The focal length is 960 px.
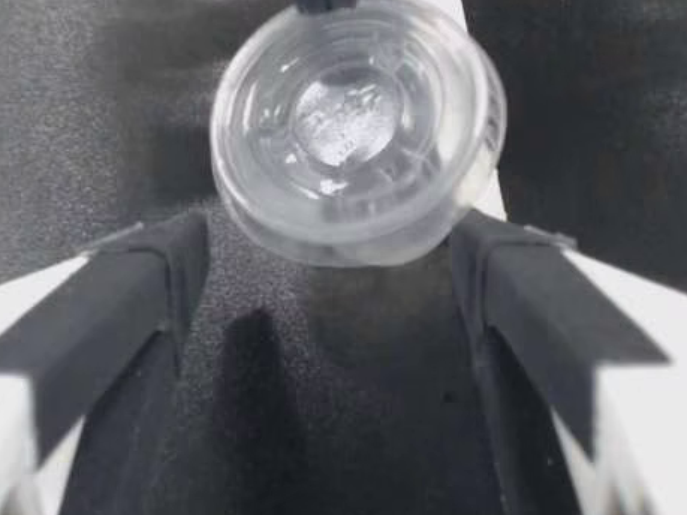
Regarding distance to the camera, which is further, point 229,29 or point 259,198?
point 229,29

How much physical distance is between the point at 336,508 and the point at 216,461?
0.022 metres

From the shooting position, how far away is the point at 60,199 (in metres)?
0.184

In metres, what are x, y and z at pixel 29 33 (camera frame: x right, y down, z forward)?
(-0.068, -0.048, 0.202)

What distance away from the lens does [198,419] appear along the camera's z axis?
0.531 ft

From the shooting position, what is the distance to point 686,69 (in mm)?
166

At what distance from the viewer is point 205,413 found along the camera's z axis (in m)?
0.162

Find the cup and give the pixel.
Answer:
[353, 126]

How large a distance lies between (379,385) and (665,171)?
59mm

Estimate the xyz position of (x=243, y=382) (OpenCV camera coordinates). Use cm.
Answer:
(-1.7, 2.1, 16.3)

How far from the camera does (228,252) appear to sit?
6.78 inches

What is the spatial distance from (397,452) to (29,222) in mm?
85

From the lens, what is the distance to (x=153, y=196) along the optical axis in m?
0.180

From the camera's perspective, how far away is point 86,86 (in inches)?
7.59

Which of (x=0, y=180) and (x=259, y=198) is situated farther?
(x=0, y=180)

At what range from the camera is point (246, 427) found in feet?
0.524

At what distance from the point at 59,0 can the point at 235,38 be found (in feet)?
0.146
